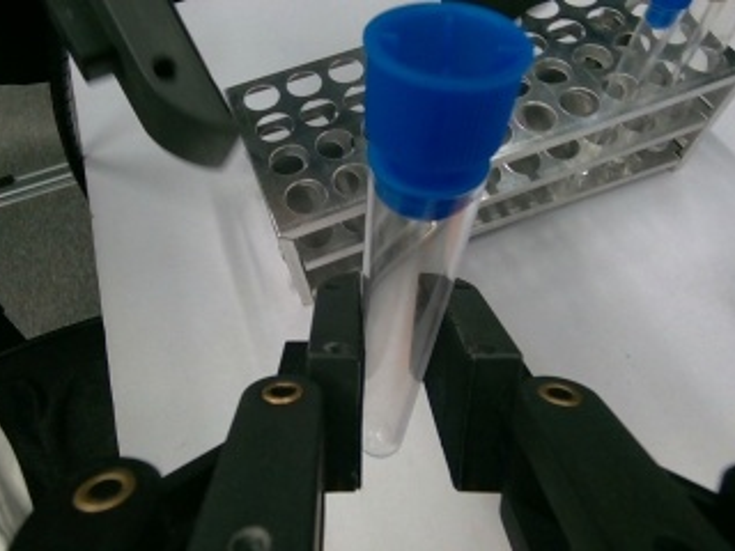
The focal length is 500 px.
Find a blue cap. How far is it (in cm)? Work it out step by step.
Pixel: (449, 51)
Opposite edges: (366, 112), (511, 112)
Size in pixels = 511 − 366 = 145 px
Actual size ≈ 1.2 cm
Depth = focal length × actual size / size in pixels = 500 × 1.2 / 145 = 4.1 cm
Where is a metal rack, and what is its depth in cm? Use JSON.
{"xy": [579, 164], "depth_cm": 26.1}
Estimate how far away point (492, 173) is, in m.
0.262
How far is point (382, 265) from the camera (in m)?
0.062
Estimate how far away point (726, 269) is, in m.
0.267
